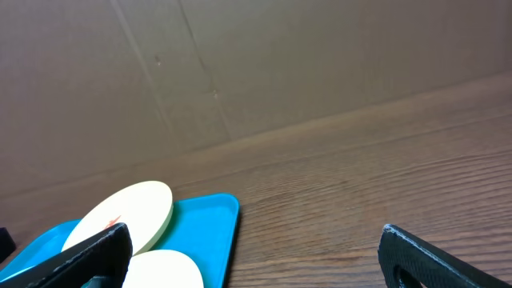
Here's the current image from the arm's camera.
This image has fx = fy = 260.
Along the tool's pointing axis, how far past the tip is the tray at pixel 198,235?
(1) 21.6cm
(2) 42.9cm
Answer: 1
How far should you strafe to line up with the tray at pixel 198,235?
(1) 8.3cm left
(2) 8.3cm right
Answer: 1
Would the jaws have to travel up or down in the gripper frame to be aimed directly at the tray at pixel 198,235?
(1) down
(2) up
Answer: 1
